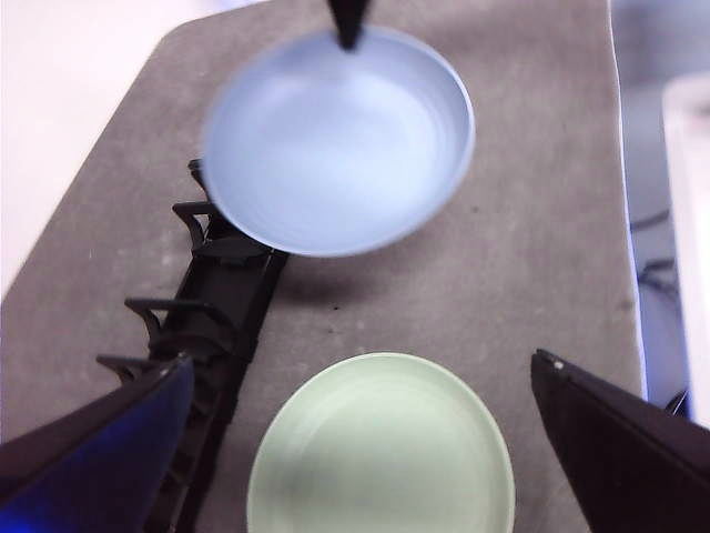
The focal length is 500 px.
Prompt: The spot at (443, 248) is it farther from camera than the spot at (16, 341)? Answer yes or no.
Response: no

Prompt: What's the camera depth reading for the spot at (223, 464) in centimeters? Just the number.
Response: 7.9

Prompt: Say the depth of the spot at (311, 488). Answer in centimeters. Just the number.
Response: 40.0

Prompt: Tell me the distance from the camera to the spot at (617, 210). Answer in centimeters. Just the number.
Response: 43.0

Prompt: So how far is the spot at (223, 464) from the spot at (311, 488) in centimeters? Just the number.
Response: 35.3

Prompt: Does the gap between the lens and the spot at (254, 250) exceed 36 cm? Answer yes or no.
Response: yes

